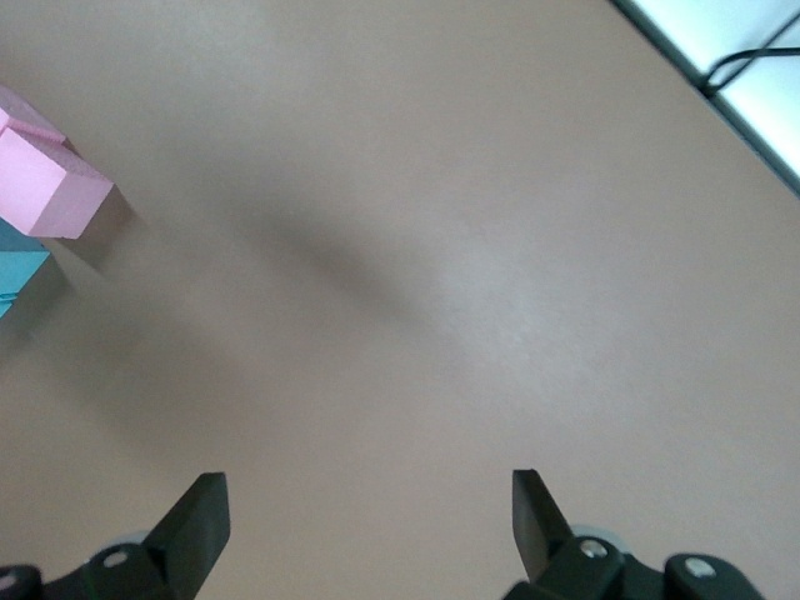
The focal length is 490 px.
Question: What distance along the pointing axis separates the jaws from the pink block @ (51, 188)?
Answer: The gripper's remaining advance to be level with the pink block @ (51, 188) is 8.9 in.

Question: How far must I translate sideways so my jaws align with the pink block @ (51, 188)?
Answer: In the left-right direction, the pink block @ (51, 188) is displaced from the claw by 10.2 in left.

